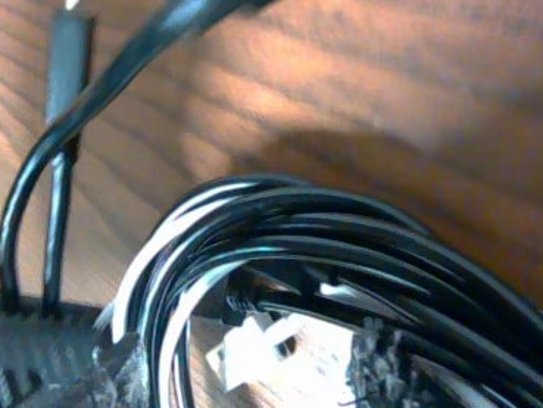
How far back from the lens is the spot at 393,159 (centimetres)? Roughly is fine. Use a full sentence.
The spot at 393,159 appears at a camera distance of 10 cm.
Along the viewing direction, how far away is the spot at 41,34 (centimetres)? Roughly is fine. Use a full sentence.
From the viewpoint of this photo, the spot at 41,34 is 18 cm away.
Find the distance between the spot at 146,165 and the camera. In centimetres, please. Roughly is fine. Use a full sentence.
The depth of the spot at 146,165 is 15 cm.
Which sits closer to the camera, the spot at 373,251 or the spot at 227,52, in this frame? Use a full sentence.
Between the spot at 373,251 and the spot at 227,52, the one that comes first in depth is the spot at 373,251.
Let me know the depth of the spot at 253,150. In centimetres, please. Roughly is fine. Use a full sentence.
The spot at 253,150 lies at roughly 12 cm from the camera.
What distance separates the spot at 227,52 from the spot at 41,34 (centimetres)? Roughly is fine. Use a full sentence.
The actual distance between the spot at 227,52 and the spot at 41,34 is close to 10 cm.
